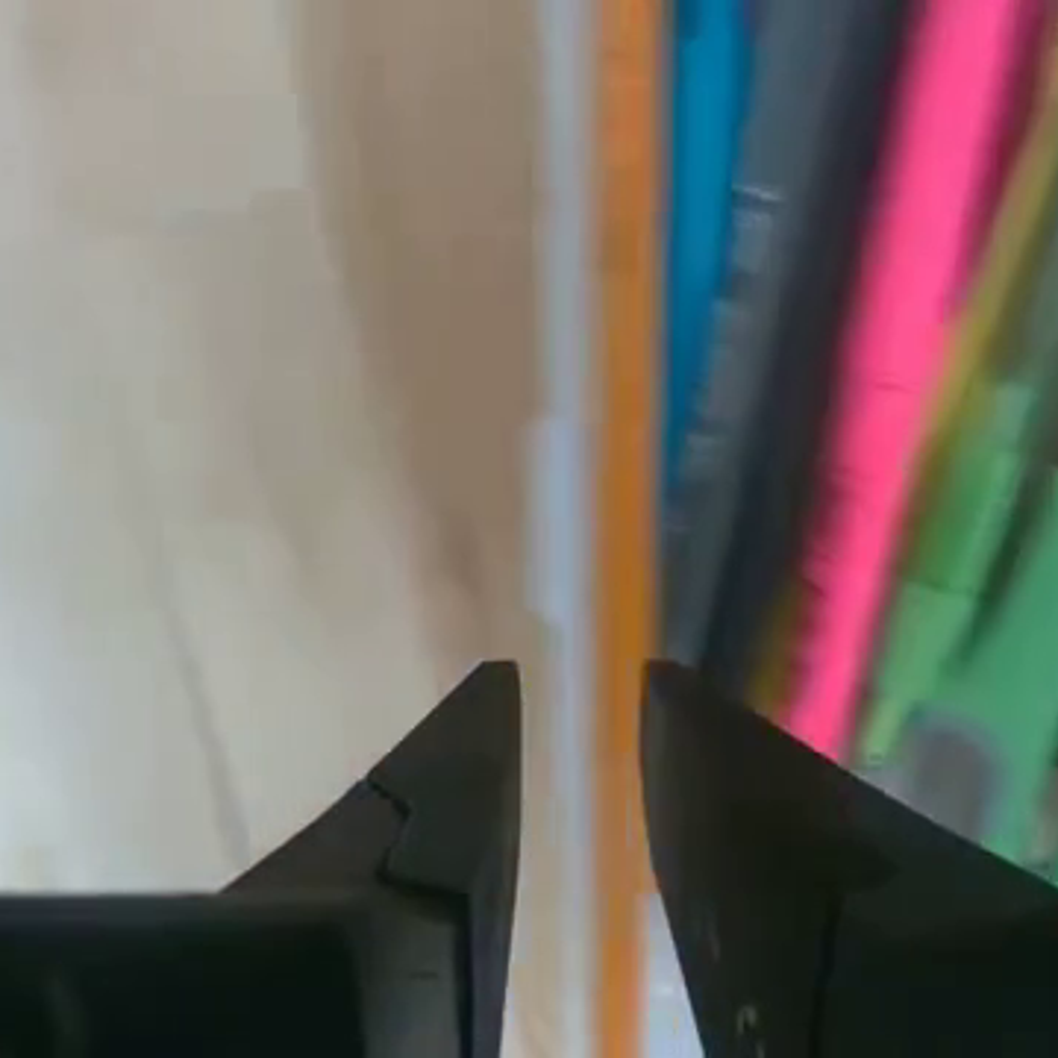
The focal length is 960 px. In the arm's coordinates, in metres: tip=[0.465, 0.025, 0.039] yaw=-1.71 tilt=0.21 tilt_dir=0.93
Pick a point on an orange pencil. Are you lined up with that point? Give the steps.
Orange pencil: pixel (630, 351)
Where the gripper would land: (604, 577)
Offset right in the image ≈ 0.003 m
Offset up in the image ≈ 0.036 m
Image right, in the arm's axes = (cos(yaw), sin(yaw)) = (cos(-1.71), sin(-1.71)) = (-0.139, -0.990)
Image up, in the arm's axes = (-sin(yaw), cos(yaw)) = (0.990, -0.139)
Move = offset right × image right + offset up × image up = 0.003 × (-0.139, -0.990) + 0.036 × (0.990, -0.139) = (0.035, -0.008) m
Target = tip + move = (0.465, 0.025) + (0.035, -0.008) = (0.500, 0.017) m
Length of the move = √(0.035² + (-0.008)²) = 0.036 m
Lined up (within 0.02 m)? 0.036 ≥ 0.02, so no
